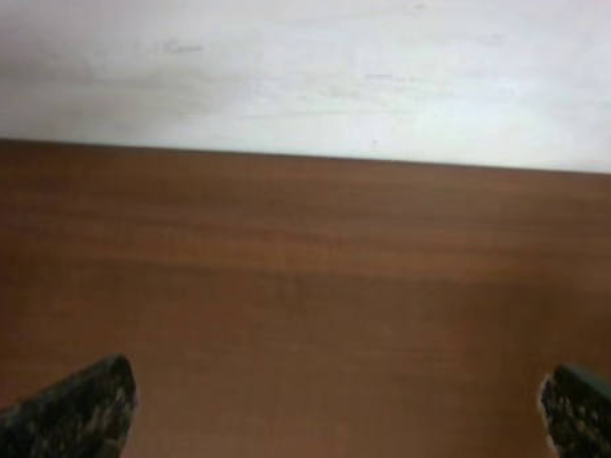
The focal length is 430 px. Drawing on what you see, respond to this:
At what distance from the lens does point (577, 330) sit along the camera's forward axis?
1.438 feet

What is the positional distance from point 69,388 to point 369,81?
39.3cm

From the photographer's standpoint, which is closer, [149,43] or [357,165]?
[149,43]

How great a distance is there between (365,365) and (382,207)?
0.186 m

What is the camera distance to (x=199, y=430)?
0.444m

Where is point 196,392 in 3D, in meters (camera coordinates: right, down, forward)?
(-0.111, 0.169, 0.458)

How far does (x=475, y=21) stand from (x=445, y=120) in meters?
0.130

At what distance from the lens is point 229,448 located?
0.434m

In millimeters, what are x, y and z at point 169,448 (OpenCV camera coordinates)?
(-133, 217, 440)

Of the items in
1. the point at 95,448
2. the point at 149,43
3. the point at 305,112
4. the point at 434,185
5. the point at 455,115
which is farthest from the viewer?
the point at 434,185

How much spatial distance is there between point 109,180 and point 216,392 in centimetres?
30.0

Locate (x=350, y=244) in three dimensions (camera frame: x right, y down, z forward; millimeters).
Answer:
(54, 18, 505)

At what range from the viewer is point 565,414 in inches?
3.35

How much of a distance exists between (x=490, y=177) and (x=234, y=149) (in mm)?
326

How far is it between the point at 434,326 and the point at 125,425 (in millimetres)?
408

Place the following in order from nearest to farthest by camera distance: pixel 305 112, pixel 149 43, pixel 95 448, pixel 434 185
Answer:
pixel 95 448
pixel 149 43
pixel 305 112
pixel 434 185

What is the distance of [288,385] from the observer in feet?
1.480

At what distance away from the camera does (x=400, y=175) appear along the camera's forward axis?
1.750ft

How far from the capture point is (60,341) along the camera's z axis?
496 mm

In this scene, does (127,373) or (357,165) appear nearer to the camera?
(127,373)

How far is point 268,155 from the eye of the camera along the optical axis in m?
0.564

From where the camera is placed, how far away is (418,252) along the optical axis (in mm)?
492

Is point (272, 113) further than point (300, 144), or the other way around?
point (300, 144)
